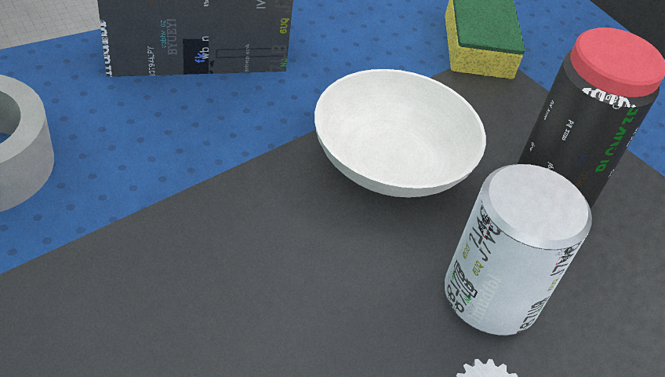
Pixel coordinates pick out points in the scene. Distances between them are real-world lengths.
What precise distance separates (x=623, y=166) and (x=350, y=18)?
0.32m

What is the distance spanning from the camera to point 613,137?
0.55 m

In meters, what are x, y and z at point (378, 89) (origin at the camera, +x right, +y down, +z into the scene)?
(0.042, -0.090, 0.671)

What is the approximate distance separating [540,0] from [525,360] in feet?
1.62

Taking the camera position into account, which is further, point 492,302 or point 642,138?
point 642,138

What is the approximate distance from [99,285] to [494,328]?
283 mm

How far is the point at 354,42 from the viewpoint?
0.76 meters

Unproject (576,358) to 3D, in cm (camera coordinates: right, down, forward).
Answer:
(17.7, 12.3, 53.1)

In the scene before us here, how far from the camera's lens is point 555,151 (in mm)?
581

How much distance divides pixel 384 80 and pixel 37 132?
0.30 m

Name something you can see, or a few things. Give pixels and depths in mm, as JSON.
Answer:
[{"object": "can", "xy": [515, 247], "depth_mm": 463}, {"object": "jar", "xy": [595, 107], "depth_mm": 537}, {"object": "bowl", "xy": [398, 132], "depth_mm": 666}]

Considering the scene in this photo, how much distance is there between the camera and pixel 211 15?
64.6cm

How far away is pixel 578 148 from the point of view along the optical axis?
1.857 feet

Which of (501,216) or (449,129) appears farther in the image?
(449,129)

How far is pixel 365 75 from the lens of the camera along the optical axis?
0.66m

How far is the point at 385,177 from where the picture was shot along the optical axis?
62.5 cm

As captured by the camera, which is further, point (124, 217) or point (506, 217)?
point (124, 217)

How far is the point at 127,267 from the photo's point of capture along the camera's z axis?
1.754 feet
